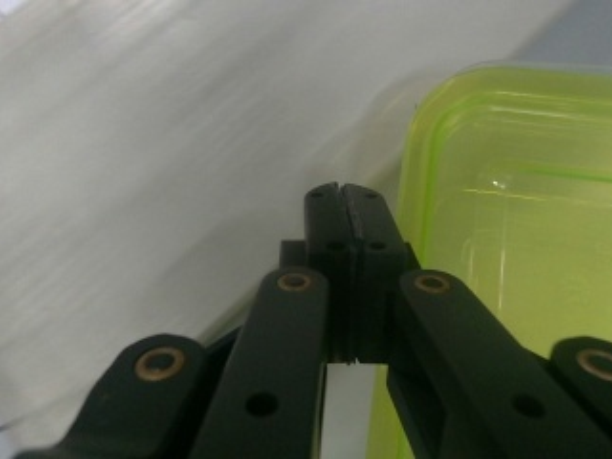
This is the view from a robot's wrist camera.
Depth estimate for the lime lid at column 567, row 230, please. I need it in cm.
13.3cm
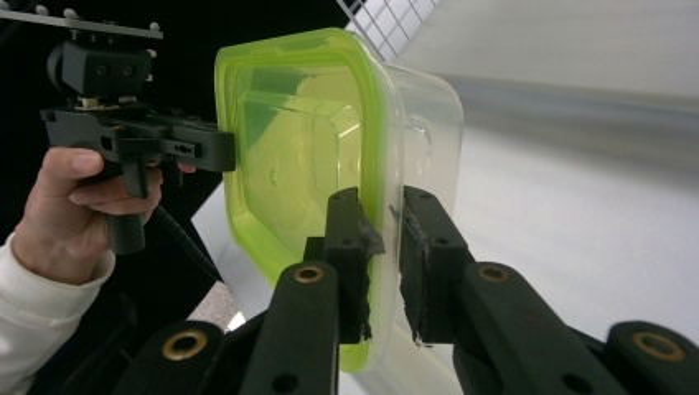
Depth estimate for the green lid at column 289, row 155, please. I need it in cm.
17.9cm
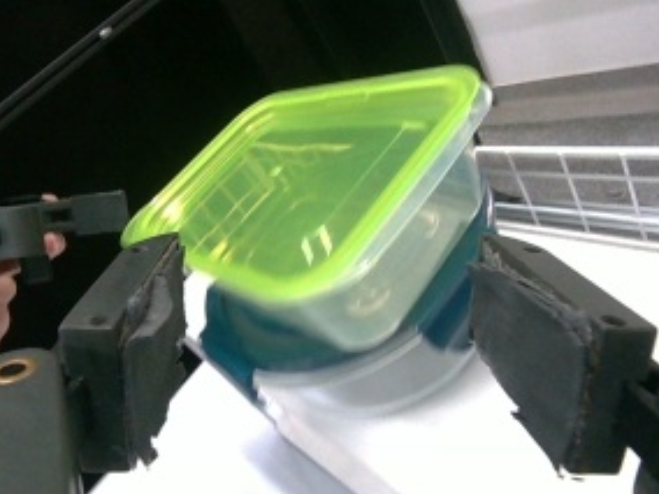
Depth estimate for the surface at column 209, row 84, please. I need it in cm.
131.4cm
